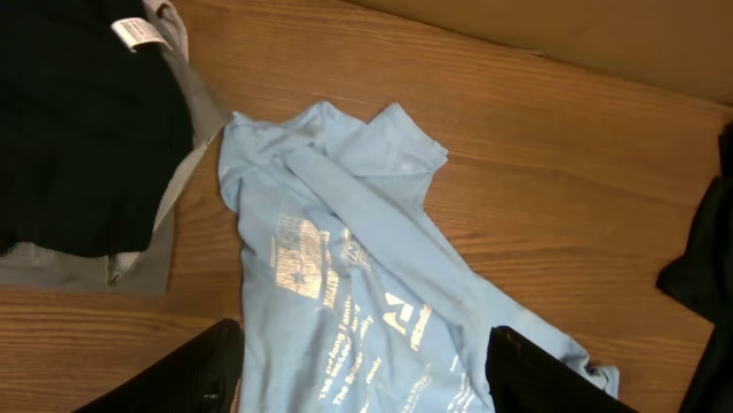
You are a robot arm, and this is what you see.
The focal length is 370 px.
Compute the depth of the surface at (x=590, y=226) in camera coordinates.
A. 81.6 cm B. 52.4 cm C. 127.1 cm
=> B
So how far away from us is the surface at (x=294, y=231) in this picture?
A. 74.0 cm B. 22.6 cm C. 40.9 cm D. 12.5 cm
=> C
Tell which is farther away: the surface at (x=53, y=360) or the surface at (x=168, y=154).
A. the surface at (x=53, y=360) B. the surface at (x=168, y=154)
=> A
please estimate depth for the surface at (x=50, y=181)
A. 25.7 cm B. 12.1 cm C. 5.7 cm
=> A
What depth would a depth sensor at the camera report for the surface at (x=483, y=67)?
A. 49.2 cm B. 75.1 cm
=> A
